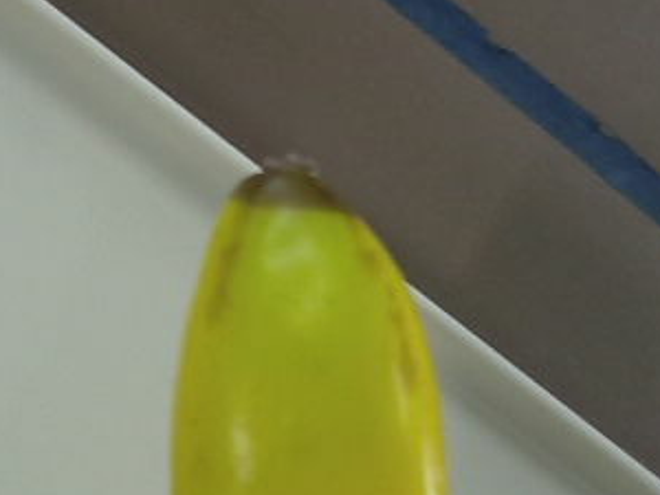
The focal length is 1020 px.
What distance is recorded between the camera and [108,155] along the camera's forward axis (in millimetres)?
207

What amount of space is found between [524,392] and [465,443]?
0.017m

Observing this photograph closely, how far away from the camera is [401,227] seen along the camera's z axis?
0.226 metres

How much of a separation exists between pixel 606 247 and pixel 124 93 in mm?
114

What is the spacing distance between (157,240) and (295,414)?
0.273ft

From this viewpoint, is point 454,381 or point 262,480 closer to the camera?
point 262,480

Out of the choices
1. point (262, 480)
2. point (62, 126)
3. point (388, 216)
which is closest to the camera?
point (262, 480)

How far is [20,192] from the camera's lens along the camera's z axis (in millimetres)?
202

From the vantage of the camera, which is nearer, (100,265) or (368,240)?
(368,240)

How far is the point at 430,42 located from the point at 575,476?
0.328ft

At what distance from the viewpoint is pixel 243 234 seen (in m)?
0.150

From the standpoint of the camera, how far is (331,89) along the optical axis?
8.70 inches

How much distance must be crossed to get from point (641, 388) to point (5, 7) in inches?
6.38

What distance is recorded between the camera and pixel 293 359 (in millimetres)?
138

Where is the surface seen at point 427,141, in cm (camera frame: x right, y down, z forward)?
(2.1, -2.3, 22.7)

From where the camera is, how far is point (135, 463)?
8.24 inches

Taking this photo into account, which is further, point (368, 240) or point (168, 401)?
point (168, 401)

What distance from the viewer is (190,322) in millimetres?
152

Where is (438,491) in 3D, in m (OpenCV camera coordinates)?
(0.015, 0.033, 0.144)

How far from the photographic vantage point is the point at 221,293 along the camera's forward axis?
14.6 cm

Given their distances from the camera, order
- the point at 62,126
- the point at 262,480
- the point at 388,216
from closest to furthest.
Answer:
the point at 262,480 → the point at 62,126 → the point at 388,216

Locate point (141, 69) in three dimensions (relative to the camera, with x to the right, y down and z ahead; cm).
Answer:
(-3.9, -3.7, 21.0)

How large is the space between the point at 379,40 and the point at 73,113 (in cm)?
6.9
